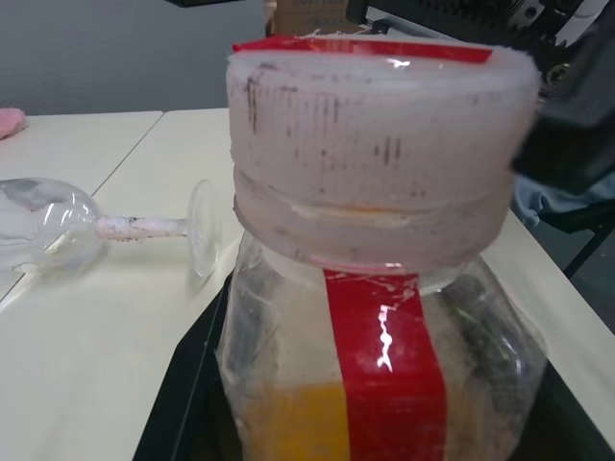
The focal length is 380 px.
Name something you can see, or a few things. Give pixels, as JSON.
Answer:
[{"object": "clear stemmed wine glass", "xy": [58, 226]}]

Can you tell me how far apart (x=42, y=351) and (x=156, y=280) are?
0.079 metres

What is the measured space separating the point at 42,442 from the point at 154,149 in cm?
37.0

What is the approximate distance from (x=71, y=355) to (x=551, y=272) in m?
0.324

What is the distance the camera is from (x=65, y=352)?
0.230 metres

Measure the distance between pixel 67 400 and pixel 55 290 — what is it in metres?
0.100

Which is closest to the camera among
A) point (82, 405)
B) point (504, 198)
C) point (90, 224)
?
point (504, 198)

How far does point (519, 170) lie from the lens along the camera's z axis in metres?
0.060

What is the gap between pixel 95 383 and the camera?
21.2 cm

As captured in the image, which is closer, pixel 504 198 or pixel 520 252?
pixel 504 198

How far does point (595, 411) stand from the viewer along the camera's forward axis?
187 millimetres

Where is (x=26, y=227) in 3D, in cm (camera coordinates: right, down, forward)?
(-20.2, -0.3, 26.9)

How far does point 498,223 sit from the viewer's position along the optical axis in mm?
66

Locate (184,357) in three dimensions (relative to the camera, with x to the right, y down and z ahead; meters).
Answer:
(-0.021, 0.022, 0.065)

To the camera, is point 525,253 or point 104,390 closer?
point 104,390

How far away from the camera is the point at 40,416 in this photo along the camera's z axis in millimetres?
199

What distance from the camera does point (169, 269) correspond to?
286mm

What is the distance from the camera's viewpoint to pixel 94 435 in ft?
0.619
